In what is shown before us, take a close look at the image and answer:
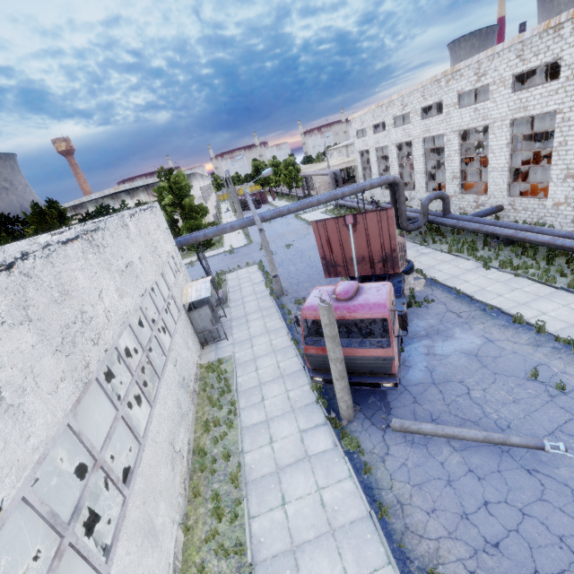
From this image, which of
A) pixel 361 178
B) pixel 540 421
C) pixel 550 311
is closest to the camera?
pixel 540 421

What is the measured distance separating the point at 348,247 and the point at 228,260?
73.8 feet

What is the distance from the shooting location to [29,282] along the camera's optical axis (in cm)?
529

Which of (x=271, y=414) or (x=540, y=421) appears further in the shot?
(x=271, y=414)

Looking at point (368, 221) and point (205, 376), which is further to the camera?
point (205, 376)

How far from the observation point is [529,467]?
280 inches

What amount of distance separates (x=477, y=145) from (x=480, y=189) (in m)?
48.9

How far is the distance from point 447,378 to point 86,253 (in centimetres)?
1198

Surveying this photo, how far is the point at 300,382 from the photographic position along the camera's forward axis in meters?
11.8

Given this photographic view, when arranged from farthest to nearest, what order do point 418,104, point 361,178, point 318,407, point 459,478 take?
point 361,178 > point 418,104 > point 318,407 > point 459,478

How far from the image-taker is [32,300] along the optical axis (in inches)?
206

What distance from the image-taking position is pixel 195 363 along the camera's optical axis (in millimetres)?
14109

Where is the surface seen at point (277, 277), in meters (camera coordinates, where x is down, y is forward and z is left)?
(-0.64, 19.41, 0.64)

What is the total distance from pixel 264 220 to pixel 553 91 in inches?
720

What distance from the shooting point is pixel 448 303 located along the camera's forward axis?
553 inches

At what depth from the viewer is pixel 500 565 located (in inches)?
225

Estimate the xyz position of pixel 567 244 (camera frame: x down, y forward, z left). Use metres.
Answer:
(-2.09, 14.05, -13.73)

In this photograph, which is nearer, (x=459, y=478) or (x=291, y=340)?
(x=459, y=478)

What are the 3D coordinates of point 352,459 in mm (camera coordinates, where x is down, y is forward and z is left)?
(5052, 8398, -1929)

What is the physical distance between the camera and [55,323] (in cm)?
560

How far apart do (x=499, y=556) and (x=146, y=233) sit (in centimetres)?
1524

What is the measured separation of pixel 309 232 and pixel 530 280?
2267cm

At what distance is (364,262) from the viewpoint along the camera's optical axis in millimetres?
11586
